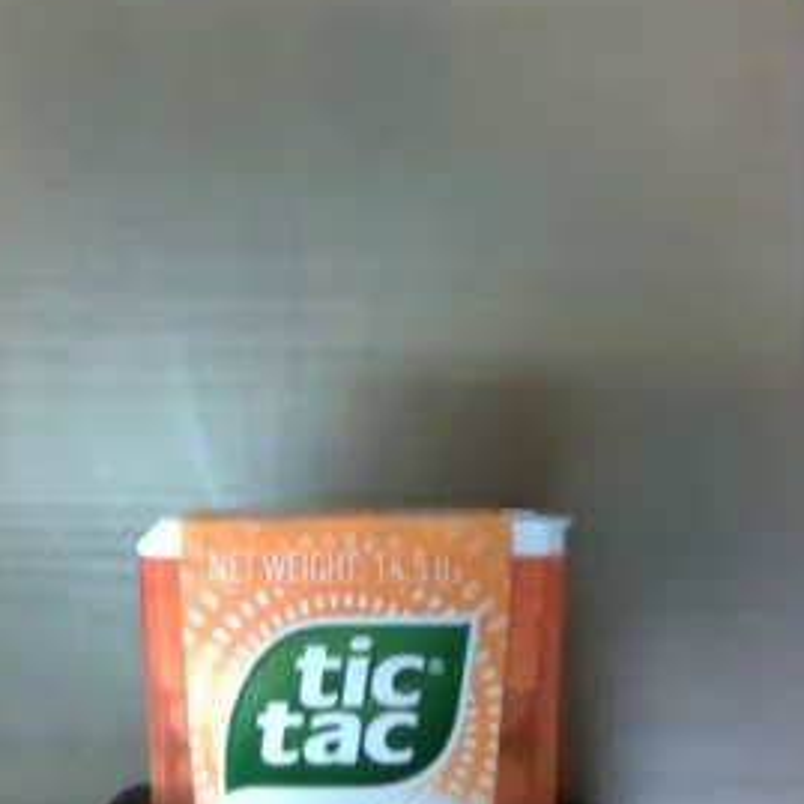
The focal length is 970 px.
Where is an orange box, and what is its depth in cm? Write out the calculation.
Pixel: (351, 632)
Endpoints: (153, 772), (554, 772)
Size in the image = 554 − 153 = 401 px
True size ≈ 3.5 cm
Distance = focal length × true size / size in the image = 970 × 3.5 / 401 = 8.5 cm
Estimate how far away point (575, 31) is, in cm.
13.7
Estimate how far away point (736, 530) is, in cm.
13.7
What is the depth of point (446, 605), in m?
0.08
